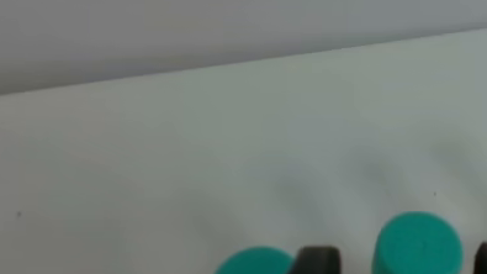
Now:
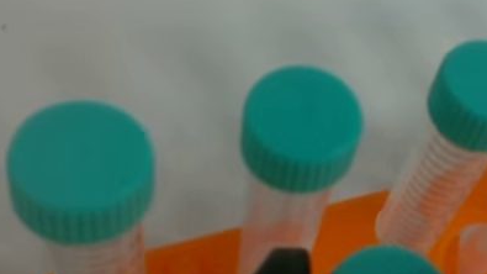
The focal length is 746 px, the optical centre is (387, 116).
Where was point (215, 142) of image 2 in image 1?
out of view
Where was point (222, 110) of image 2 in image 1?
hidden
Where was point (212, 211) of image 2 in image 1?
out of view
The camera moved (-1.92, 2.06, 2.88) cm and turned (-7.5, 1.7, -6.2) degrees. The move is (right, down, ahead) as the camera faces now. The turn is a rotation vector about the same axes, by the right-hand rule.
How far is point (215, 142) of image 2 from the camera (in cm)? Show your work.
Same point in image 1: out of view, so can't triangulate
Depth ≈ 28.0 cm
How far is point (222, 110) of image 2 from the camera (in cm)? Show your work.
Same point in image 1: hidden, so can't triangulate
Depth ≈ 29.0 cm
